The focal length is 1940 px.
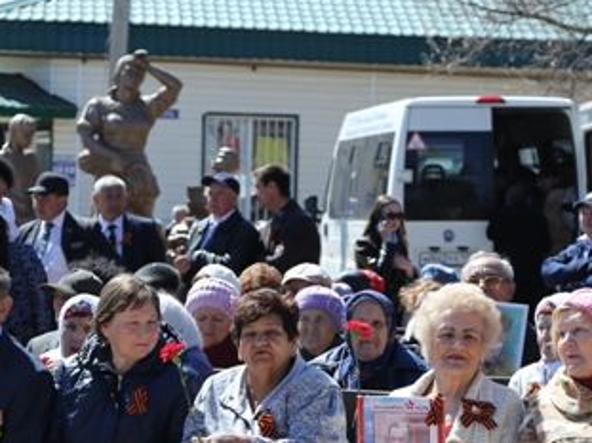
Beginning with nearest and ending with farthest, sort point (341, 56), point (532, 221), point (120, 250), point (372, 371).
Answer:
point (372, 371) → point (120, 250) → point (532, 221) → point (341, 56)

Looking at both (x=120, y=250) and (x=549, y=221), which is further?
(x=549, y=221)

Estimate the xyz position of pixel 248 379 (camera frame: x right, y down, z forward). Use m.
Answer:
(-0.16, 0.54, 6.64)

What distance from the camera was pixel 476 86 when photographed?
30694 millimetres

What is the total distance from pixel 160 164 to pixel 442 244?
1358cm

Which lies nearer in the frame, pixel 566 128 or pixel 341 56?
pixel 566 128

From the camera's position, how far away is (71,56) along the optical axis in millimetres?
29950

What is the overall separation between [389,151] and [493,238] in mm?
1582

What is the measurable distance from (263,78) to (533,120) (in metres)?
13.7

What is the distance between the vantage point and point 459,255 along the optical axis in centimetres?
1720

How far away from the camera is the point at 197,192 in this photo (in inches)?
795

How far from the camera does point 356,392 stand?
701 cm

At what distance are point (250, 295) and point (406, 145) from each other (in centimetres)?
1065

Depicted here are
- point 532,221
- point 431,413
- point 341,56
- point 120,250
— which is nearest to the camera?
point 431,413

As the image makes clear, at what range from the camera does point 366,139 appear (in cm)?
1822

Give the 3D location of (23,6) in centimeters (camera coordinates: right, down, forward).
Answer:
(-424, -335, 3039)

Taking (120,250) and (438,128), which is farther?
(438,128)

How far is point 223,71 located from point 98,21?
86.0 inches

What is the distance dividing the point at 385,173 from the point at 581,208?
5740mm

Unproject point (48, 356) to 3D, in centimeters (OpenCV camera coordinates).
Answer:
(-103, 56, 802)

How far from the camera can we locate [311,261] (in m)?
12.7

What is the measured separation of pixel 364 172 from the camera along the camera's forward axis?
60.0 feet

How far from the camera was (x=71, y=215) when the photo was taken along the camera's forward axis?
11.5 metres
